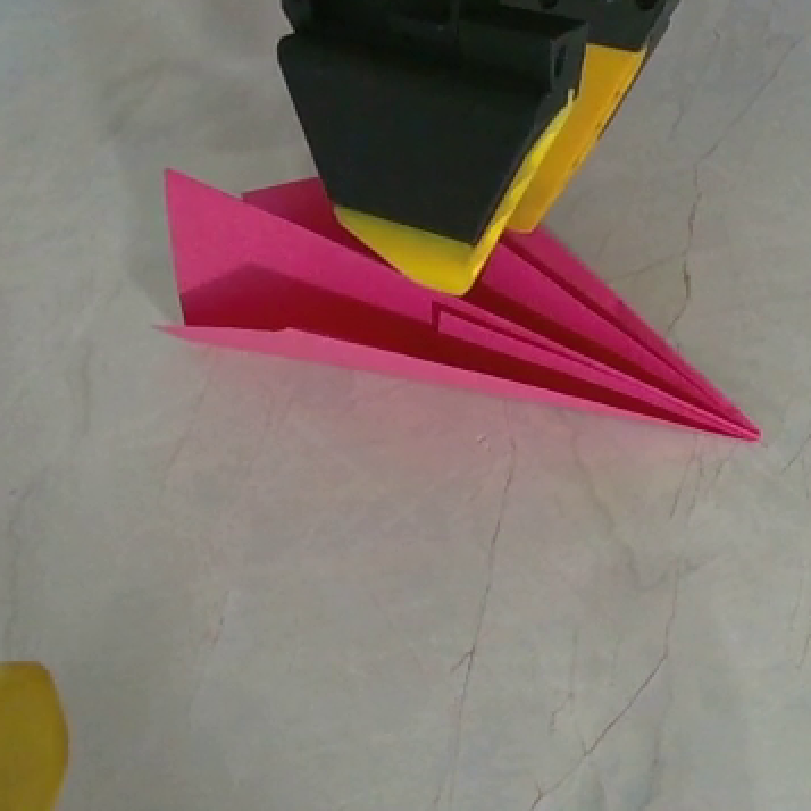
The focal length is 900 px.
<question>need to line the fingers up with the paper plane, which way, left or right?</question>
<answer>Left.</answer>
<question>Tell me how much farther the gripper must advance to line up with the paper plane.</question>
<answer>About 20.2 cm.</answer>
